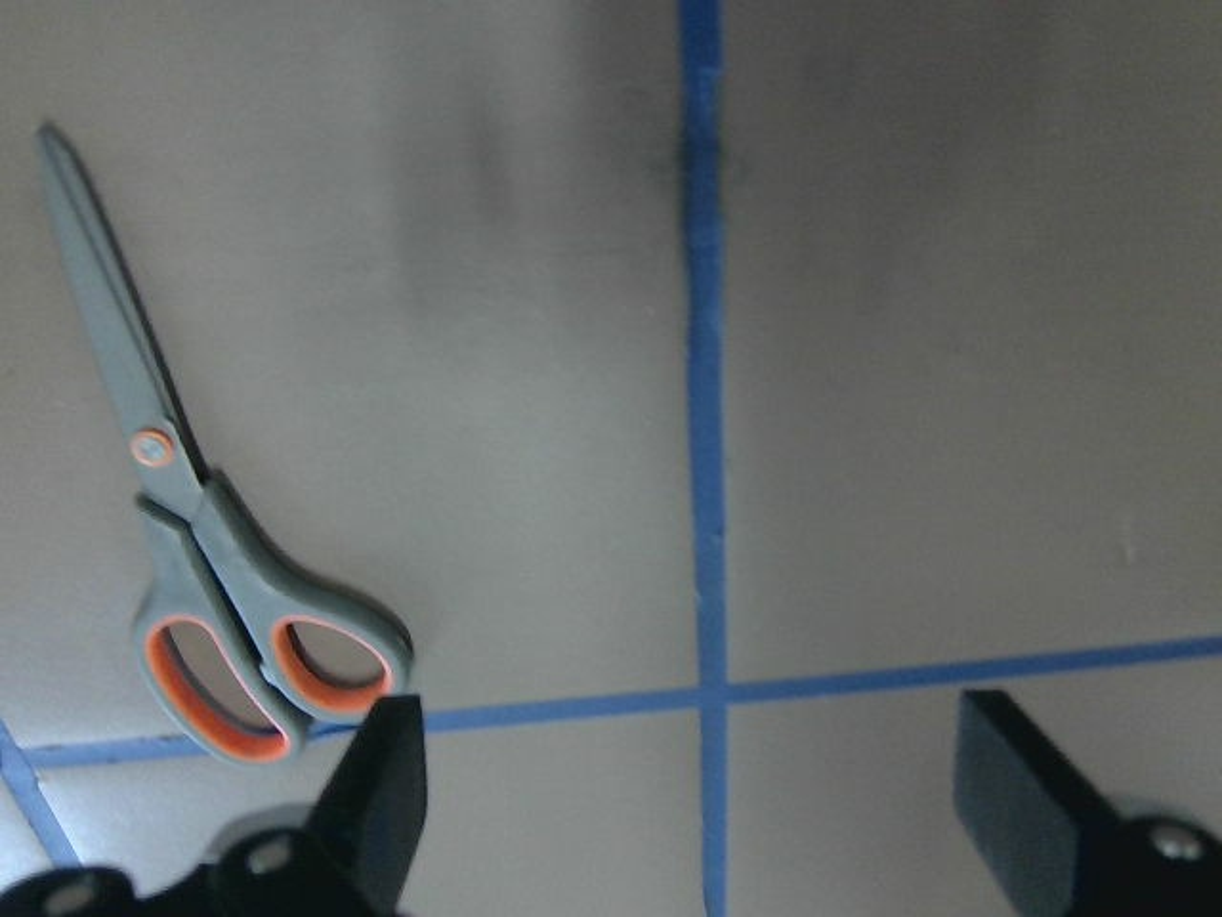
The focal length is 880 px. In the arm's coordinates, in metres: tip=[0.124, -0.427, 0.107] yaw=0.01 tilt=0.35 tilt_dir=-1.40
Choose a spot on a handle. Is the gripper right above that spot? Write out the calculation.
Handle: pixel (184, 597)
Spot straight below the gripper: (631, 474)
Offset right in the image ≈ -0.140 m
Offset up in the image ≈ -0.036 m
Image right, in the arm's axes = (cos(yaw), sin(yaw)) = (cos(0.01), sin(0.01)) = (1.000, 0.010)
Image up, in the arm's axes = (-sin(yaw), cos(yaw)) = (-0.010, 1.000)
Move = offset right · image right + offset up · image up = -0.140 · (1.000, 0.010) + (-0.036) · (-0.010, 1.000) = (-0.140, -0.037) m
Target = tip + move = (0.124, -0.427) + (-0.140, -0.037) = (-0.016, -0.464) m
Length of the move = √((-0.140)² + (-0.037)²) = 0.145 m
Lined up (within 0.02 m)? 0.145 ≥ 0.02, so no
